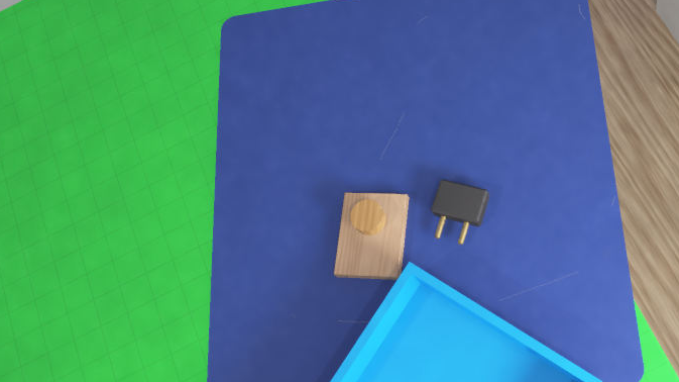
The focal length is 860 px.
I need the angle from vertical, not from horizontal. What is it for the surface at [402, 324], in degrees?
89
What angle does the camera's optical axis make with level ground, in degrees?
64
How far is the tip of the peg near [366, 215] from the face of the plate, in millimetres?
12
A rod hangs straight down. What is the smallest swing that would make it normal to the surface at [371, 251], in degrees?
0
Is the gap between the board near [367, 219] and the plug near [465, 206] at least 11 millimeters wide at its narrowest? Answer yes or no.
yes
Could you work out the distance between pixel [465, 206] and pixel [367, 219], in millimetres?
76
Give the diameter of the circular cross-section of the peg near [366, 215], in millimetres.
26
